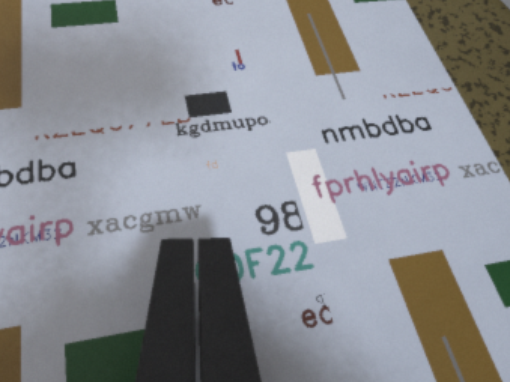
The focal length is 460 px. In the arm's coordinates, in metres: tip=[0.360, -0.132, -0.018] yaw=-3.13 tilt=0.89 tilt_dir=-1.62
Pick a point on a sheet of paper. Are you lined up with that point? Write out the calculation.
Sheet of paper: pixel (185, 127)
Spot straight below the gripper: (193, 283)
Gap right in the picture: about -0.002 m
Gap up in the picture: about 0.052 m
Picture right, in the arm's axes = (cos(yaw), sin(yaw)) = (cos(-3.13), sin(-3.13)) = (-1.000, -0.012)
Picture up, in the arm's axes = (-sin(yaw), cos(yaw)) = (0.012, -1.000)
Move = gap right * picture right + gap up * picture up = -0.002 * (-1.000, -0.012) + 0.052 * (0.012, -1.000) = (0.003, -0.052) m
New position = tip + move = (0.360, -0.132) + (0.003, -0.052) = (0.363, -0.184) m
Length of the move = sqrt(0.003^2 + (-0.052)^2) = 0.052 m
Lined up (within 0.02 m)? 0.052 >= 0.02, so no
